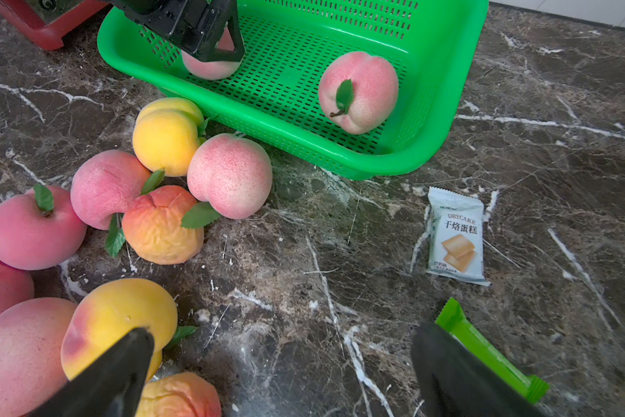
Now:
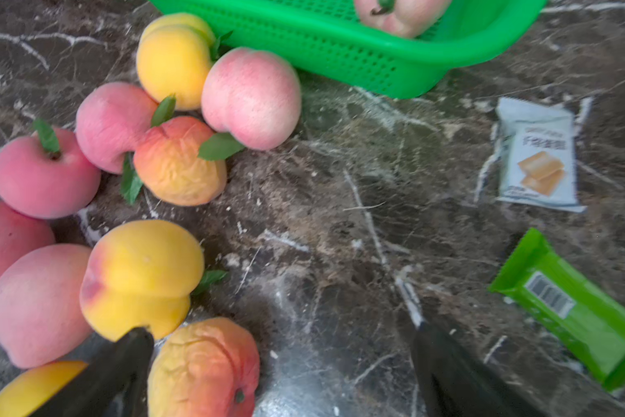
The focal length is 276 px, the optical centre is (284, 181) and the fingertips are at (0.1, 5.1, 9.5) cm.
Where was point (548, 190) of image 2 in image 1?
[463, 267]
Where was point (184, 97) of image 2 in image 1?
[172, 168]
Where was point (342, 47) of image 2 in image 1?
[303, 147]
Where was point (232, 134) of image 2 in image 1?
[211, 205]
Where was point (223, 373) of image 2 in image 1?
out of view
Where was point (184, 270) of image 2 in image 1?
[159, 327]
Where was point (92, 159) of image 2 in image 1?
[82, 218]
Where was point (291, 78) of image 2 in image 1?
[264, 163]
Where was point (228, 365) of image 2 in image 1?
out of view
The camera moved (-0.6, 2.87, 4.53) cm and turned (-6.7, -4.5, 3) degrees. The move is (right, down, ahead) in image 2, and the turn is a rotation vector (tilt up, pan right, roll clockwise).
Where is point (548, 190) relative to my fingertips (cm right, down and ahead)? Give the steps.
In image 1: (463, 267)
Lens distortion: small
With the camera's turn undone = (463, 267) rotated by (6.7, 4.5, -3) degrees = (493, 226)
Parallax in x = 493 − 548 = -55 px
Pixels from centre = 493 − 284 = 209 px
Depth = (focal length × move right − pixels from centre × move ahead) / parallax = (276 × (-0.6) − 209 × 4.53) / (-55) = (-165.6 − 946.77) / (-55) = -1112.37 / (-55) = 20.2 cm
Right of the camera = (x − centre x) × depth / focal length = (548 − 284) × 20.2 / 276 = 19.3 cm
Down from the camera = (y − centre y) × depth / focal length = (190 − 181) × 20.2 / 276 = 0.7 cm
From the fingertips = (right, down, depth) − fingertips = (19.3, 0.7, 20.2) − (0.1, 5.1, 9.5) = (19.2, -4.4, 10.7) cm
If I closed now, would that point be between the fingertips? no
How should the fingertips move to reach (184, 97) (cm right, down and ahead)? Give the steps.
In image 1: (172, 168)
Lens distortion: small, but non-square pixels can throw off triangulation
Depth by eye ≈ 24.7 cm
Right of the camera ≈ -9.0 cm
Down from the camera ≈ -7.0 cm
From the fingertips = (right, down, depth) − fingertips = (-9.0, -7.0, 24.7) − (0.1, 5.1, 9.5) = (-9.1, -12.1, 15.2) cm
If I closed now, would that point be between the fingertips? no
